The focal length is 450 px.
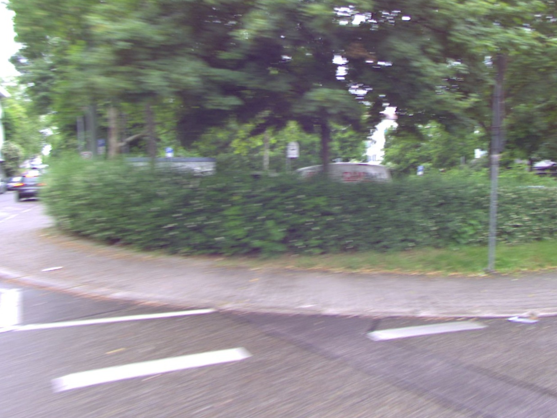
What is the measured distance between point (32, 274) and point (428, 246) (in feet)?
23.0

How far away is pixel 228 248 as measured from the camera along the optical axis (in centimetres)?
812

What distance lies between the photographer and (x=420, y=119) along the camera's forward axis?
10876mm

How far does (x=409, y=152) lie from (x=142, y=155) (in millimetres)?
31266

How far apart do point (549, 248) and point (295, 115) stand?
6.02 metres

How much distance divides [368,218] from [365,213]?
0.34 ft

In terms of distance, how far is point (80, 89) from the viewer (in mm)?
6656

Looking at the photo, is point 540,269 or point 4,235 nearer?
point 540,269

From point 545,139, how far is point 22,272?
14.6 m

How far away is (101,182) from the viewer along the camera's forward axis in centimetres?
878

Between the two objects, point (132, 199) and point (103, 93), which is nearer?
point (103, 93)

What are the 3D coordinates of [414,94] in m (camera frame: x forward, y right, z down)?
(7.07, 2.18, -1.75)

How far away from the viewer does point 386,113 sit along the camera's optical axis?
36.9 feet

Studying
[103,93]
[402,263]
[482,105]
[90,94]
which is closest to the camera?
[103,93]

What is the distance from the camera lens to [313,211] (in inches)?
326

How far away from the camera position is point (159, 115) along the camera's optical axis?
1381 cm

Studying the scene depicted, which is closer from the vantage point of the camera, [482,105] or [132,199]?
[132,199]

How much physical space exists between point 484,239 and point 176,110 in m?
7.28

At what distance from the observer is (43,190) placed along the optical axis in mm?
11234

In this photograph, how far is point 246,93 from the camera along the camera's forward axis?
9985 mm

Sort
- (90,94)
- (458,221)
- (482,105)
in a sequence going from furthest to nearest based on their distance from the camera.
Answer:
1. (482,105)
2. (458,221)
3. (90,94)

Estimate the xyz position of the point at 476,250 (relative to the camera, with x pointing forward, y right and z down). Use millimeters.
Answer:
(9091, 4011, 796)

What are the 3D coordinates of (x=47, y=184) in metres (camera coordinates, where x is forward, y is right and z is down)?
(10.43, -5.36, -0.55)
